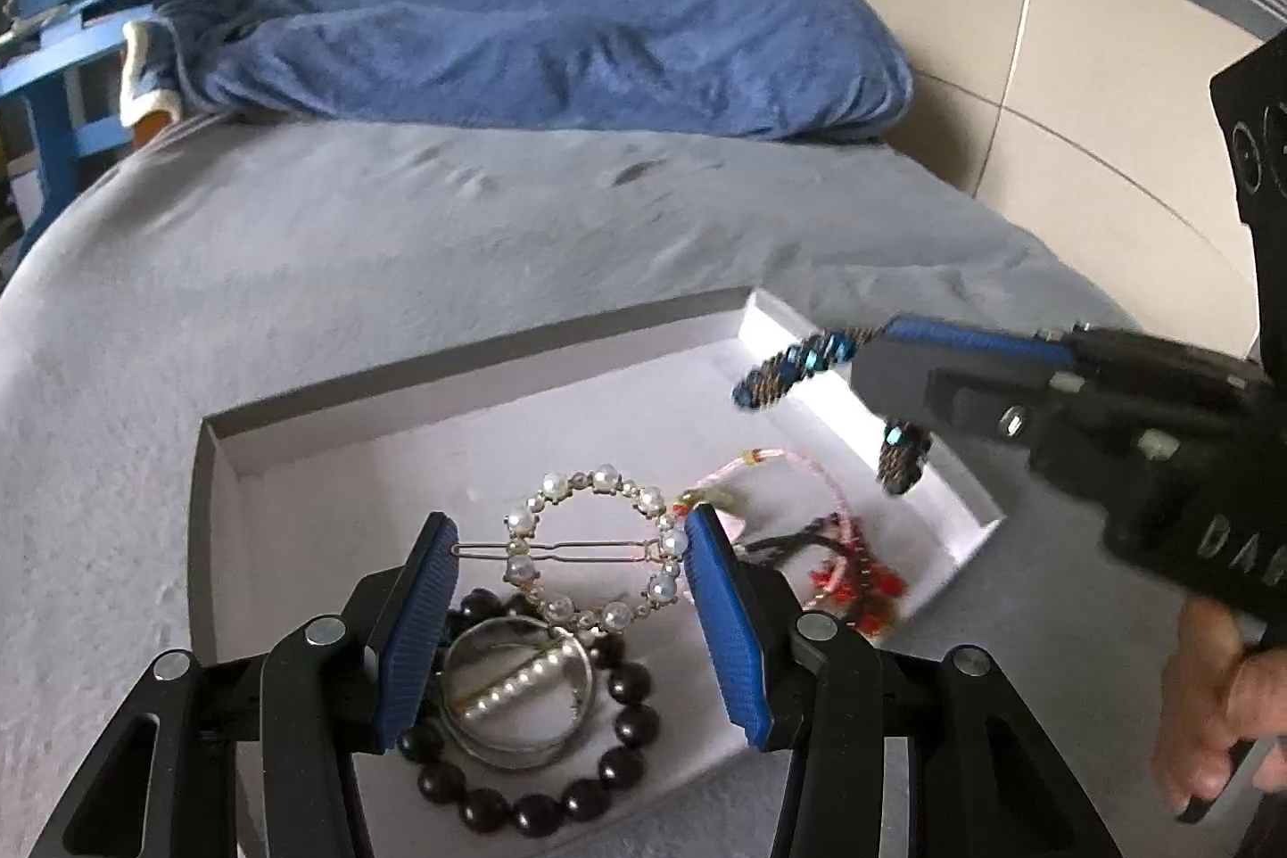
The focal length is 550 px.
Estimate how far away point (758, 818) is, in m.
0.126
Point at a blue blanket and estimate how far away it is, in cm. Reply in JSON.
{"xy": [680, 38], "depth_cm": 79.7}
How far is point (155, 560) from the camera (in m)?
0.174
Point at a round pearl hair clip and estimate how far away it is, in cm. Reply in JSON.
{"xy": [521, 570], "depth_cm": 11.2}
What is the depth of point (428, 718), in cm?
14.4
